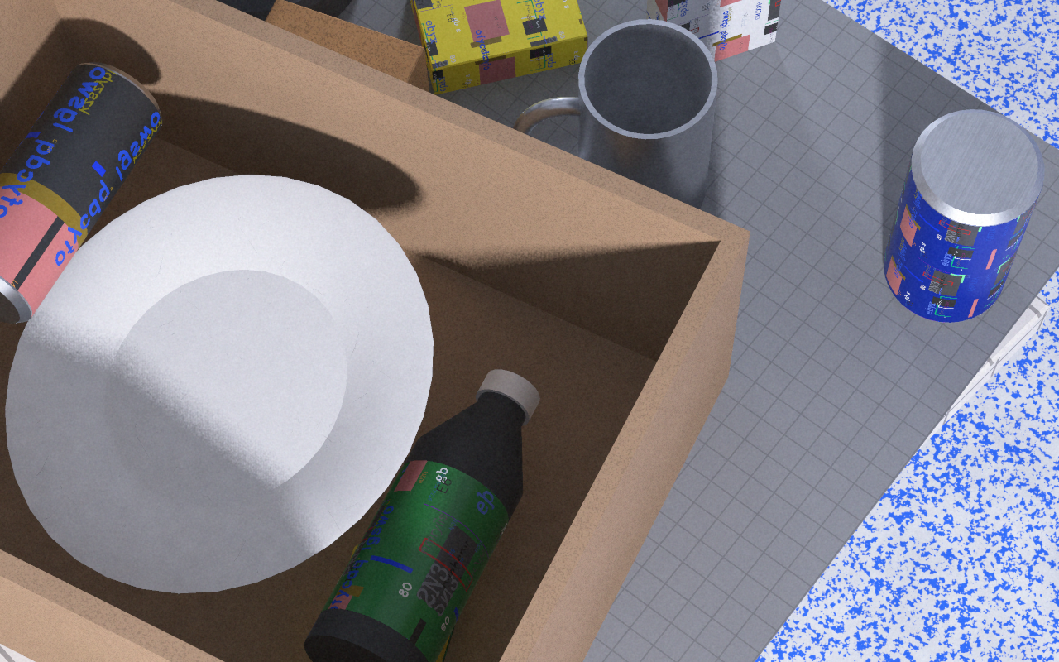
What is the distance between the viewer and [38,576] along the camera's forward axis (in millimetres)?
1001

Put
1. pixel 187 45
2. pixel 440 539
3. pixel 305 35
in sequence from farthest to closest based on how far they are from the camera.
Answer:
pixel 305 35 → pixel 187 45 → pixel 440 539

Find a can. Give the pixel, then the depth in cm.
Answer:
(962, 214), 112.2 cm

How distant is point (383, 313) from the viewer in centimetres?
110.4

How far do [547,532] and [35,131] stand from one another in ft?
1.083

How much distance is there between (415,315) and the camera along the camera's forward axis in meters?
1.095

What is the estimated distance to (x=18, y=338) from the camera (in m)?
1.234

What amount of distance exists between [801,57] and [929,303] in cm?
17.8

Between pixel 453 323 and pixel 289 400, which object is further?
pixel 453 323

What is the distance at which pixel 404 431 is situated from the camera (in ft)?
3.514

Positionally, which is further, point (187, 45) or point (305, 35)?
point (305, 35)

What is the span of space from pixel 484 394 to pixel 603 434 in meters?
0.086

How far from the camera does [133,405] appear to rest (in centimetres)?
112.4

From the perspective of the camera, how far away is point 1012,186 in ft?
3.698

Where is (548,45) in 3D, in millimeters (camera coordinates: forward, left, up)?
(1277, -10, 160)

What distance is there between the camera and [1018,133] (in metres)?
1.139

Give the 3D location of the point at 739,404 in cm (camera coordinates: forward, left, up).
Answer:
(121.3, -11.2, -3.9)

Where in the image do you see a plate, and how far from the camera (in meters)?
(219,384), 1.118 meters

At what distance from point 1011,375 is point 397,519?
4.080 feet
